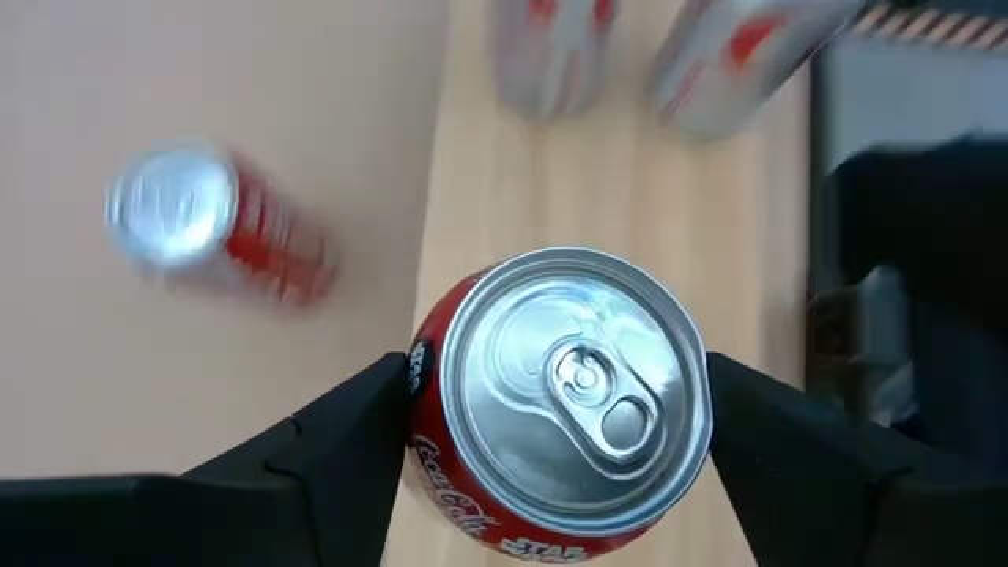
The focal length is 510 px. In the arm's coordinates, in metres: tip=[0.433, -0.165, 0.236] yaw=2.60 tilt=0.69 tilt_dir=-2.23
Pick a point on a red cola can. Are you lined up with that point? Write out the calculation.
Red cola can: pixel (575, 400)
Where the gripper would land if lowered straight down: (556, 378)
Error right in the picture ≈ 0.001 m
Error up in the picture ≈ -0.006 m
Picture right, in the arm's axes = (cos(yaw), sin(yaw)) = (cos(2.60), sin(2.60)) = (-0.857, 0.516)
Picture up, in the arm's axes = (-sin(yaw), cos(yaw)) = (-0.516, -0.857)
Move = error right × picture right + error up × picture up = 0.001 × (-0.857, 0.516) + (-0.006) × (-0.516, -0.857) = (0.002, 0.006) m
Goal = tip + move = (0.433, -0.165) + (0.002, 0.006) = (0.435, -0.159) m
Length of the move = √(0.002² + 0.006²) = 0.006 m
Lined up (within 0.02 m)? 0.006 < 0.02, so yes
